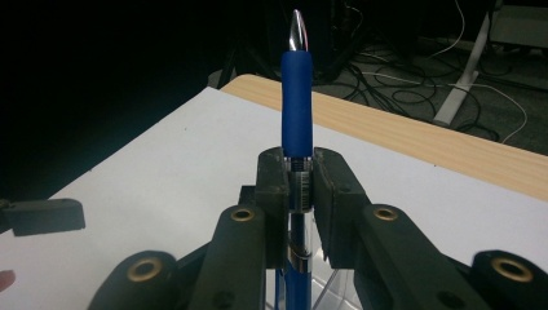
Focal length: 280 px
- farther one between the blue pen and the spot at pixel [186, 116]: spot at pixel [186, 116]
